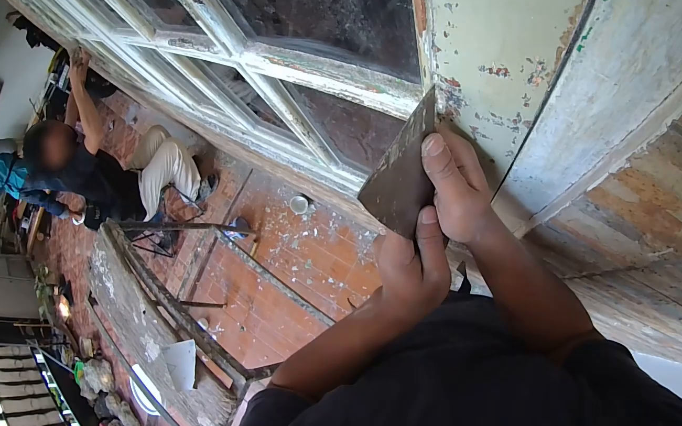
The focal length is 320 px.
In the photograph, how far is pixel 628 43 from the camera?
7.4cm

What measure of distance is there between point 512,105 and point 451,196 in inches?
3.24

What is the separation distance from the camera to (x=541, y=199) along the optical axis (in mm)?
257

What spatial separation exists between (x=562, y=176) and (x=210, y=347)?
628mm

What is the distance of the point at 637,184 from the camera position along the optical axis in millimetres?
118

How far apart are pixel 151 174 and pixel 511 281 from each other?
5.671ft

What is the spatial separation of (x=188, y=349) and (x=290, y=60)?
0.544 m

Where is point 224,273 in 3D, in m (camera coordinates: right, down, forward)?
(-0.673, 0.334, 1.730)

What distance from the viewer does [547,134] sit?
16.9 centimetres

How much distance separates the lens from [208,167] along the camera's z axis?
1.995 metres

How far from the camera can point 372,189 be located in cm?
17.7

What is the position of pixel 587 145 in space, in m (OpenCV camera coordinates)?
(0.148, -0.043, 0.150)

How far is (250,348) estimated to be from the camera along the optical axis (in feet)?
5.059

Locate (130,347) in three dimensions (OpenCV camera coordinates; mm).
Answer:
(-534, 312, 613)

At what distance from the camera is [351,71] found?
0.849 feet

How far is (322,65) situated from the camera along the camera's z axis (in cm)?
27.1
